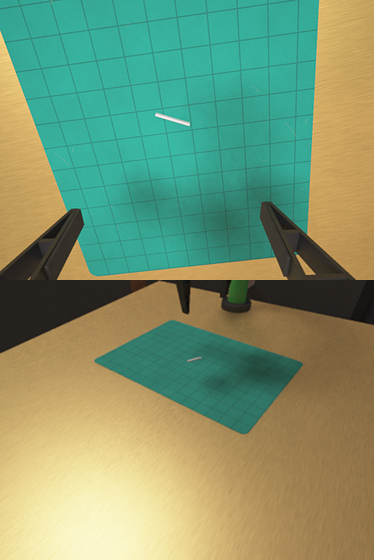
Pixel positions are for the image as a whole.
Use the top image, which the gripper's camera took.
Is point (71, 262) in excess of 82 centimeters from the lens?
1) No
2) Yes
1) No
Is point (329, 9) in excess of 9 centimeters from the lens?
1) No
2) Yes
2) Yes
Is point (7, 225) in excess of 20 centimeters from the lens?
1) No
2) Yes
2) Yes
